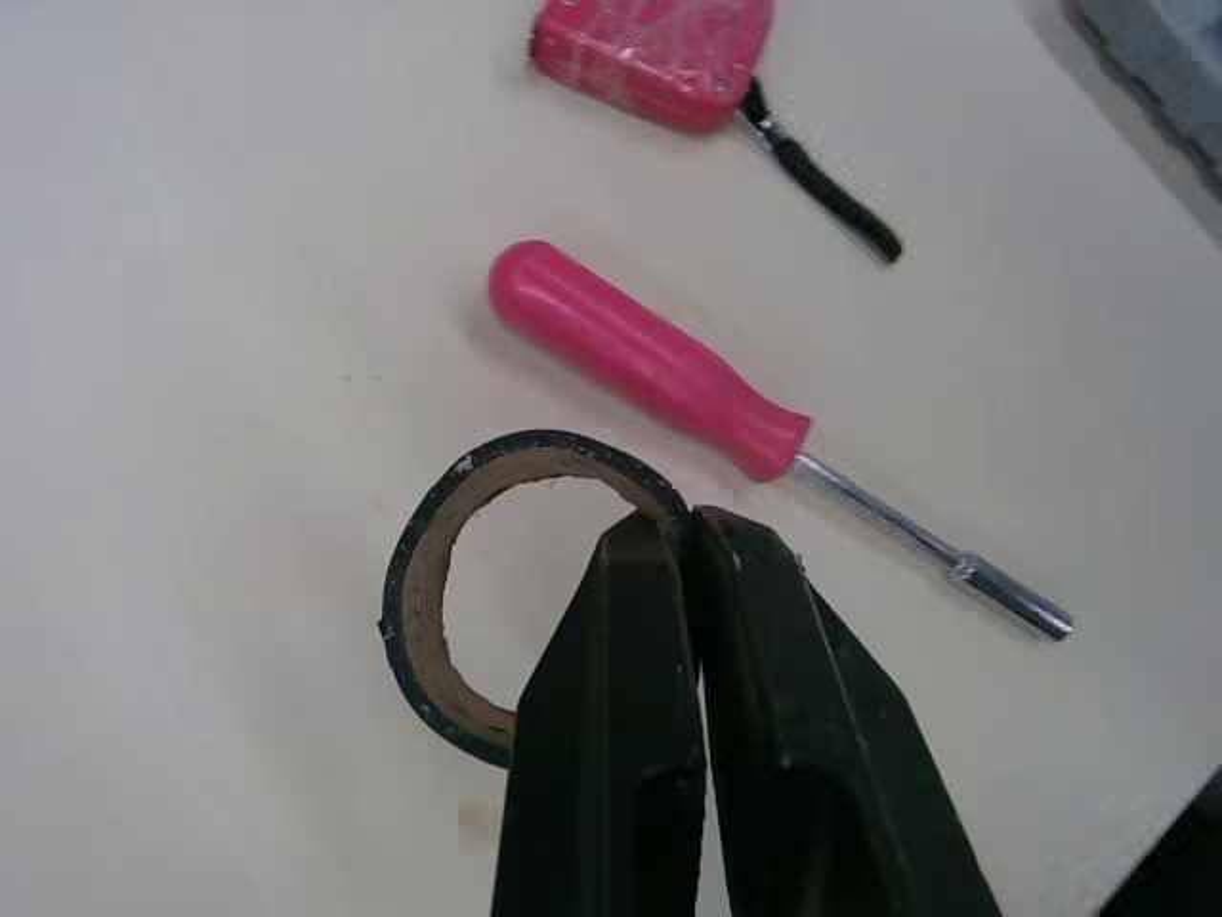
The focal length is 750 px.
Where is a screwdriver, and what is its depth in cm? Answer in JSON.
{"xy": [545, 295], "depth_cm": 17.3}
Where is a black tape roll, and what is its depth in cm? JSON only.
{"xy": [464, 717], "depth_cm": 8.7}
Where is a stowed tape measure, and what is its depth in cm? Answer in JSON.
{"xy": [673, 62], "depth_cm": 19.5}
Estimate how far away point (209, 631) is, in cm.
17.0
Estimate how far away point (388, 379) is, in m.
0.19
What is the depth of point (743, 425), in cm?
18.1
